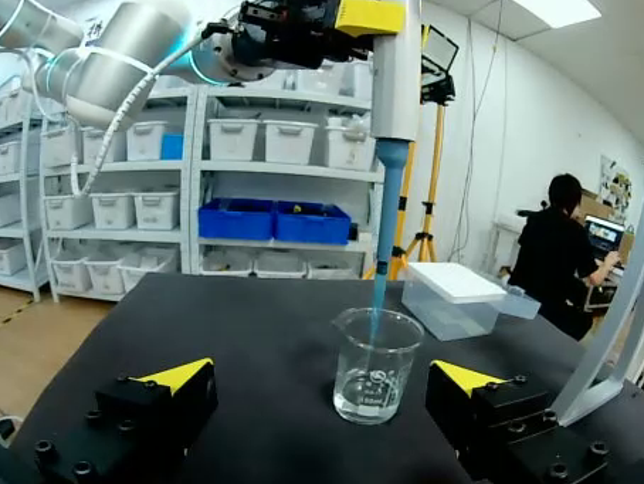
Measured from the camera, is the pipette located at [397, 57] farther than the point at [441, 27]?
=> No.
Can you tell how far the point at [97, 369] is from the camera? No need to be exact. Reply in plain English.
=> 22 cm from the camera.
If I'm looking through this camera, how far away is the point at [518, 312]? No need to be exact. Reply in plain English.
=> That's 37 cm.
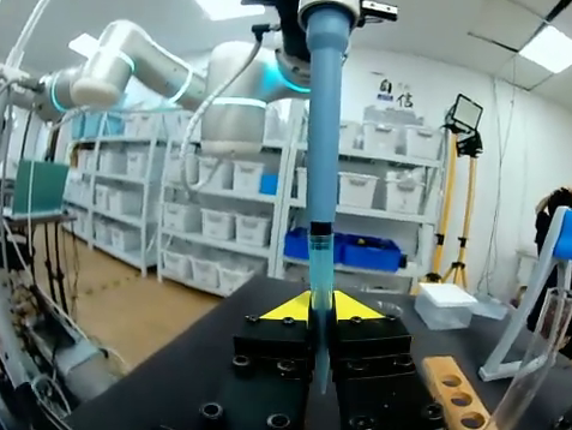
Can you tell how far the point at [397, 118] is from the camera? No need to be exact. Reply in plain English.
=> 212 cm from the camera.
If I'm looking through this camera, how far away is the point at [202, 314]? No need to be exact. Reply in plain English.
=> That's 183 cm.
